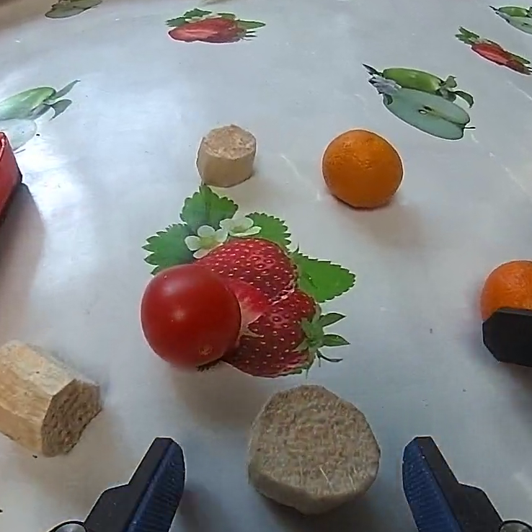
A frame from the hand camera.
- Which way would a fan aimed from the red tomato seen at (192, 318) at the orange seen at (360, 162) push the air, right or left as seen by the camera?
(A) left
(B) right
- B
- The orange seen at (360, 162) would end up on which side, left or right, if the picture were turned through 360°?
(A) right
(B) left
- A
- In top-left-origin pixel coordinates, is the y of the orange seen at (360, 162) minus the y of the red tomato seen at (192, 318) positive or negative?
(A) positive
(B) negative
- B
